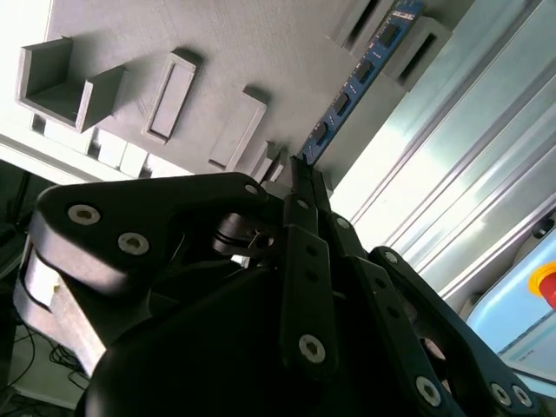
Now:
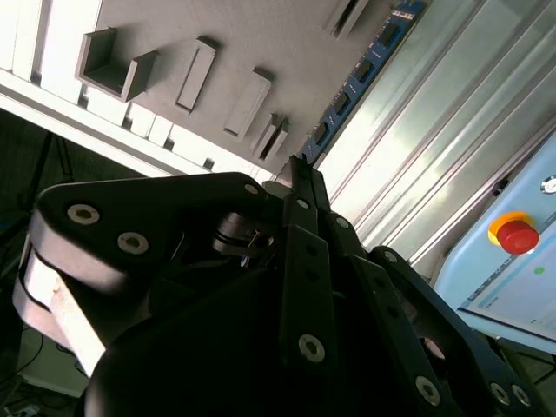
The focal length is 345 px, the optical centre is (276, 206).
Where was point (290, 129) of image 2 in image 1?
hidden
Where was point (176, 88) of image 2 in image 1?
[149, 111]
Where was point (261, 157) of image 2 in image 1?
hidden
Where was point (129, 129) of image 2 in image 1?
[96, 158]
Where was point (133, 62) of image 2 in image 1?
[87, 83]
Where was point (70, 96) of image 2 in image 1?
[22, 120]
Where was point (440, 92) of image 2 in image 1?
[474, 116]
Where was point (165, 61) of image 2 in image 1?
[135, 78]
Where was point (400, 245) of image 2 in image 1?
hidden
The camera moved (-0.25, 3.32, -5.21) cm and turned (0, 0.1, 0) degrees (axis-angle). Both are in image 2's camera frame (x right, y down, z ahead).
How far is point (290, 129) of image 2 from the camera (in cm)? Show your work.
In image 1: hidden, so can't triangulate
Estimated depth ≈ 29.2 cm
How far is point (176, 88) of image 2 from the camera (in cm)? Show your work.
In image 1: (149, 111)
Lens distortion: small
Without the rotation = (149, 111) rotated by (0, -0.1, 0) degrees = (148, 111)
Parallax in x = 148 − 176 = -28 px
Pixels from centre = 148 − 276 = -128 px
Depth = (focal length × move right − pixels from centre × move ahead) ÷ parallax = (345 × (-0.25) − (-128) × (-5.21)) ÷ (-28) = (-86.25 − 666.88) ÷ (-28) = -753.13 ÷ (-28) = 26.9 cm
